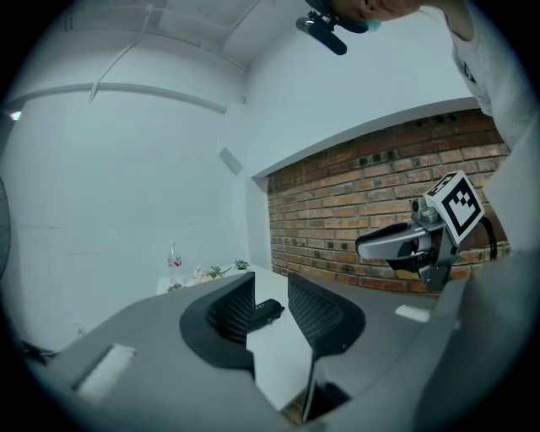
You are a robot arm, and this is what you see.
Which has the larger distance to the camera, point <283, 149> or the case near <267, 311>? Point <283, 149>.
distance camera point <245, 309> 8.1cm.
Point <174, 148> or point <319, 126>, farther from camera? Point <174, 148>.
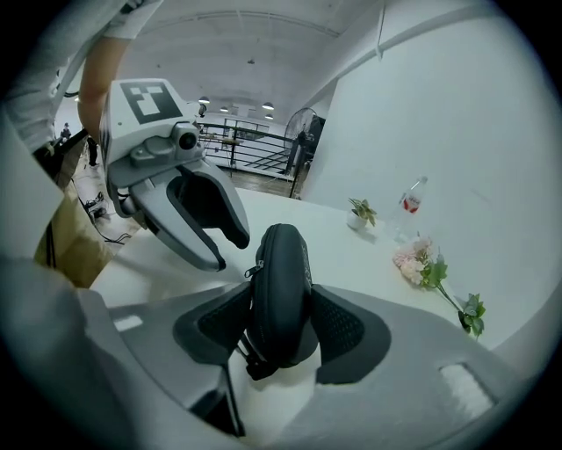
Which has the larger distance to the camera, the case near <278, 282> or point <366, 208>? Point <366, 208>.
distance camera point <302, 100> 326.4cm.
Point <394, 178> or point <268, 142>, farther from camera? Point <268, 142>.
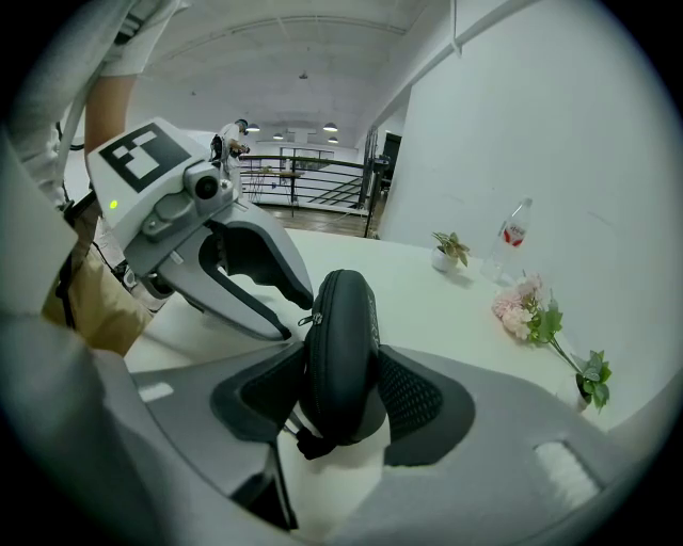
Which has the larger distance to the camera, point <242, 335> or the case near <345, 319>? Point <242, 335>.
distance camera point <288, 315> 18.7cm.
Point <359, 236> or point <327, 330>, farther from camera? Point <359, 236>.
